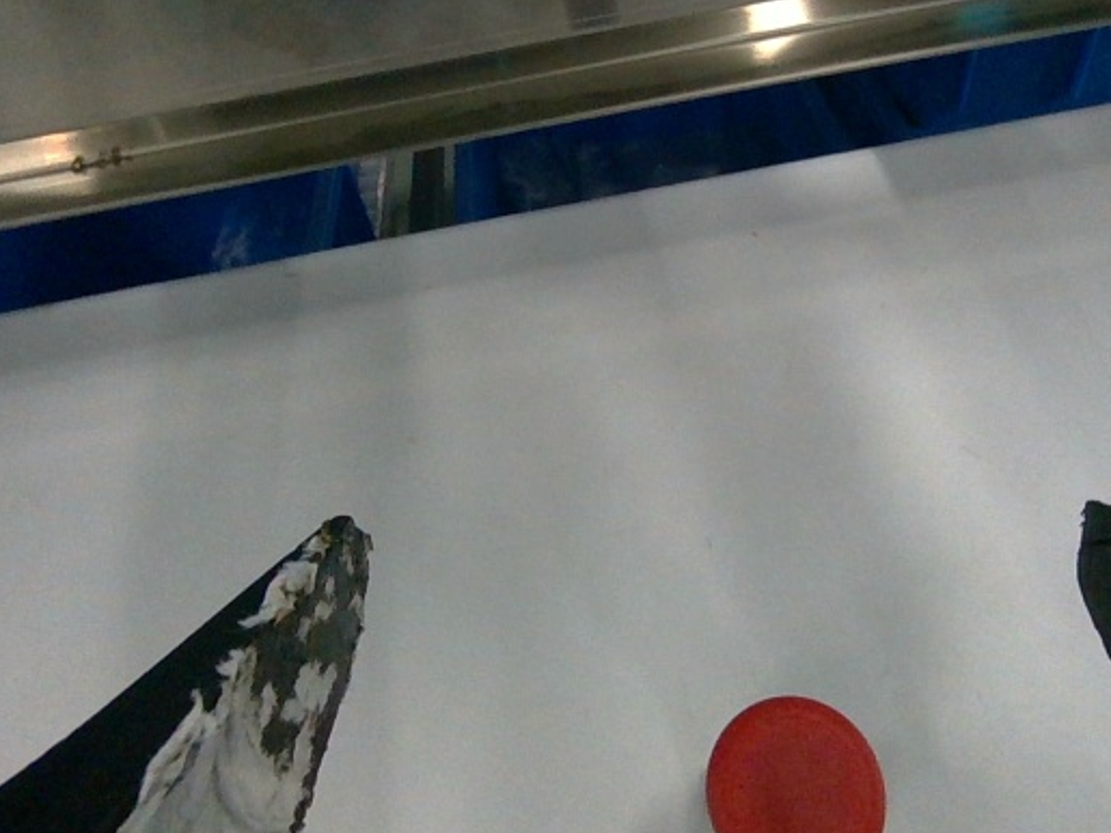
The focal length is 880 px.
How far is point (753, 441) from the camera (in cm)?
31.2
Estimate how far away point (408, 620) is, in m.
0.28
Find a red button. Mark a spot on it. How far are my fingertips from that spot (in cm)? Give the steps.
Where the fingertips would meet: at (735, 544), depth ≈ 10.0 cm
Red button: at (794, 777), depth ≈ 18.4 cm
Ahead = object depth − fingertip depth = 18.4 − 10.0 = 8.4 cm
Right of the fingertips ≈ 2.0 cm
Down from the fingertips ≈ 6.8 cm
Straight-line distance = √(ahead² + right² + down²) = √(8.4² + 2.0² + 6.8²) = 11.0 cm
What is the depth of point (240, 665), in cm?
7.4
